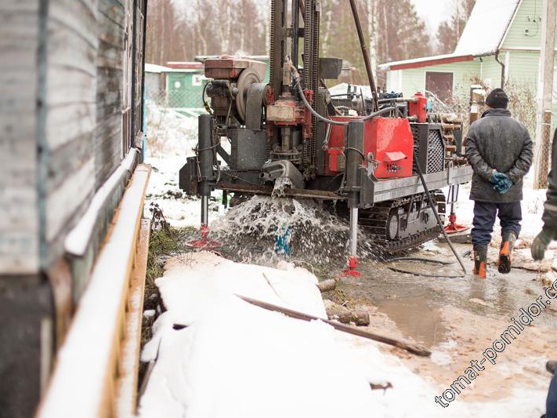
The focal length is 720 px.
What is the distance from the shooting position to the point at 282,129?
8.23m

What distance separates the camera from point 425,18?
5391 cm

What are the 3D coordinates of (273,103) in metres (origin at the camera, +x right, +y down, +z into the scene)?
(-0.06, -1.21, 8.26)

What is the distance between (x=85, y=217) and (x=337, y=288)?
485 centimetres

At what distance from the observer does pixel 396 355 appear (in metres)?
4.80

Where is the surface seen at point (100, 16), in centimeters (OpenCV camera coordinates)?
(-80, -87, 325)

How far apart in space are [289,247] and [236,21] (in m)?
44.0

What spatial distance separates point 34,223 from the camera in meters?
1.69

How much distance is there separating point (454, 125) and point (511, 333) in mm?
5279

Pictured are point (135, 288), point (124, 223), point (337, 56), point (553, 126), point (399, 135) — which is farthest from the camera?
point (337, 56)

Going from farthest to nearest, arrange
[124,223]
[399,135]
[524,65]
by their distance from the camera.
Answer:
[524,65] → [399,135] → [124,223]

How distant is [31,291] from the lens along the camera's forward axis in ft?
5.61

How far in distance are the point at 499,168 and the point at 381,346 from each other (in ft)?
10.9

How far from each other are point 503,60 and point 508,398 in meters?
24.1

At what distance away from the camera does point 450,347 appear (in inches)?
210

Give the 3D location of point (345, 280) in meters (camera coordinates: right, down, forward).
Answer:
(0.68, 0.73, 7.40)

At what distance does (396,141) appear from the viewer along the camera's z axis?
8.24 m

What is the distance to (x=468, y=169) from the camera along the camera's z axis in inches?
414

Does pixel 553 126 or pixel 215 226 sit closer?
pixel 215 226

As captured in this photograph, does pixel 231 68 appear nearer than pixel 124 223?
No

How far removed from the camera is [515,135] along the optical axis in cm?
744

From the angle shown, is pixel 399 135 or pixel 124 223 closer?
pixel 124 223

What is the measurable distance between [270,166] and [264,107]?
93 centimetres
